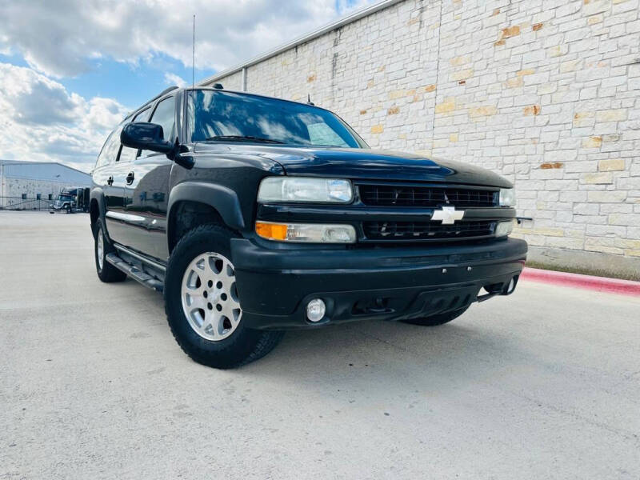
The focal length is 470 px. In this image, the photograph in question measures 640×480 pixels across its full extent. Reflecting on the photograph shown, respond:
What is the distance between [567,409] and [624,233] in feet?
18.2

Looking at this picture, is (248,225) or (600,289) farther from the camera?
(600,289)

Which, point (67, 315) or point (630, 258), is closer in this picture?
point (67, 315)

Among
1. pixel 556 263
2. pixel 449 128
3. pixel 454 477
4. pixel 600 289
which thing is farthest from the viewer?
pixel 449 128

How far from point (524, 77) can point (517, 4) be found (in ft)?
4.27

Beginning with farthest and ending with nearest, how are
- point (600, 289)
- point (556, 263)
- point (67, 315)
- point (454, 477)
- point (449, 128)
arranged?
point (449, 128) > point (556, 263) > point (600, 289) > point (67, 315) > point (454, 477)

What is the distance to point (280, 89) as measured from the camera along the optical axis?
47.7 feet

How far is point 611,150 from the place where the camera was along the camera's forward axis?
696 cm

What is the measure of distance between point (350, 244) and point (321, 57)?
1159cm

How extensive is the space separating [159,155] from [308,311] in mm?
1984

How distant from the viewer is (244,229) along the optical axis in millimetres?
2375

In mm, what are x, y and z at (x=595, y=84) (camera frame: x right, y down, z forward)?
(4215, -2380, 7113)

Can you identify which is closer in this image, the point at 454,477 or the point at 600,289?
the point at 454,477

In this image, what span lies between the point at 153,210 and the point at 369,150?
1662mm

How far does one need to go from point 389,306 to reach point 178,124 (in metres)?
2.10

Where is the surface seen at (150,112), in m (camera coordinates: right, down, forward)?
(-1.55, -1.17, 4.26)

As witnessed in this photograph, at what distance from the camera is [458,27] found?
905 centimetres

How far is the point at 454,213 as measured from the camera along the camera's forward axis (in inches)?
105

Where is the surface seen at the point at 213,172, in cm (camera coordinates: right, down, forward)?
(-61, -39, 266)

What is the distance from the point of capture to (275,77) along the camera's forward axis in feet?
48.4

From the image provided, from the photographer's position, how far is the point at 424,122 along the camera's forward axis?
9.80m

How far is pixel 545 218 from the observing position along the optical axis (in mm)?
7793

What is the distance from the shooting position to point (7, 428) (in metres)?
2.03
